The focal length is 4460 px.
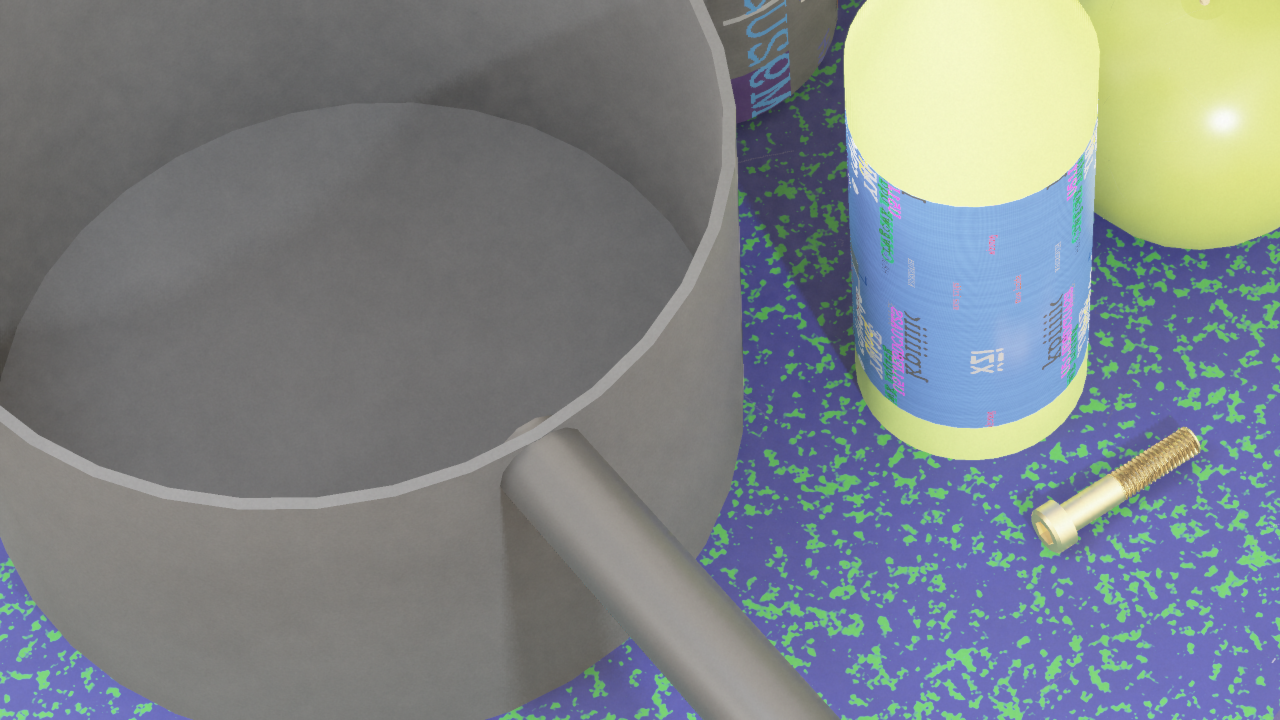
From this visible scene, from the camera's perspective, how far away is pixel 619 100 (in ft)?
3.726

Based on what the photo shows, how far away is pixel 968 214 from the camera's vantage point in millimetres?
1026

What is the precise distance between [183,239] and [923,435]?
0.203 m

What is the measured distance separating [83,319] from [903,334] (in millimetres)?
220

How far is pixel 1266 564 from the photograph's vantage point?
1.093 meters

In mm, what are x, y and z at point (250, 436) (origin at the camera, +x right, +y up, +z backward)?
(-99, -19, -1127)

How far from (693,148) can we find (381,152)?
4.16 inches

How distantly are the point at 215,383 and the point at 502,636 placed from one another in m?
0.128

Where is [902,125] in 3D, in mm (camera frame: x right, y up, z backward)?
(59, 53, -1009)

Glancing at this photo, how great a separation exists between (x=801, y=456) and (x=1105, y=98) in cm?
11.7

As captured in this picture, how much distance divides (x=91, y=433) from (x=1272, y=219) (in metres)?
0.302

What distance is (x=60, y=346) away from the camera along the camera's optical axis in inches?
45.11

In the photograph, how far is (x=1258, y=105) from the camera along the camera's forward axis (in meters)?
1.090

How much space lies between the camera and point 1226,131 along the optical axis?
1.090 metres

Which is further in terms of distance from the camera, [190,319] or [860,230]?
[190,319]

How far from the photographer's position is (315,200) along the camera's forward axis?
116.6cm

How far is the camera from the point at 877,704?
42.47 inches

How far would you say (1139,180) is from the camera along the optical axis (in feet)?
3.611

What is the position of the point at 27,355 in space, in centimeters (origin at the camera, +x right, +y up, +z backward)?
(-15.7, 0.1, -114.5)

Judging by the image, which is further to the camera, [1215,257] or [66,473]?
[1215,257]

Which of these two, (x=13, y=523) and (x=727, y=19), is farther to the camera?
(x=727, y=19)
